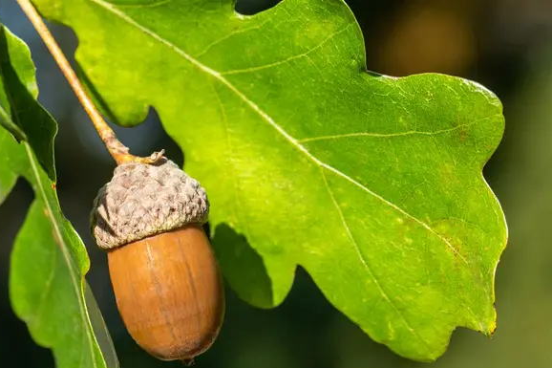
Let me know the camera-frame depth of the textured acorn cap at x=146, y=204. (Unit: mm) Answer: It's about 187 millimeters away.
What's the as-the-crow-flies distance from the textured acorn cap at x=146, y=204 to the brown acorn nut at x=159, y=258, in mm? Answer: Around 8 millimeters.
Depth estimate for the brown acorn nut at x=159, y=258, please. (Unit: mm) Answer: Somewhere near 187 millimeters.
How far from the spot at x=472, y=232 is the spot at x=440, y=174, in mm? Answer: I'd say 10 millimeters.
